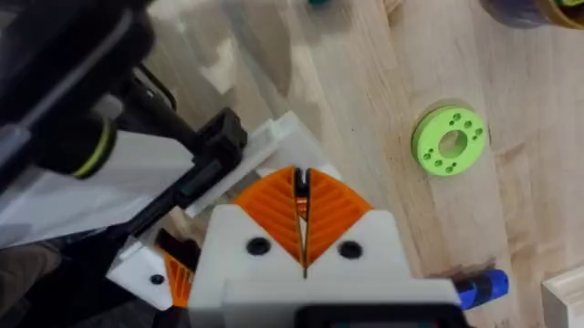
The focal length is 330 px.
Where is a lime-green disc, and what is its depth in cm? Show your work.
Pixel: (453, 122)
Endpoints: (422, 166), (475, 113)
Size in pixels = √((475 − 422)² + (166 − 113)²) = 75 px
Physical size ≈ 8.6 cm
Depth = focal length × physical size / size in pixels = 330 × 8.6 / 75 = 37.8 cm
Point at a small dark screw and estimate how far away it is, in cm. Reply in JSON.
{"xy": [258, 246], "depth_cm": 11.5}
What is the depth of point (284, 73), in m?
0.368
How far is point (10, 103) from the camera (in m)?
0.081
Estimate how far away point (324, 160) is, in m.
0.218
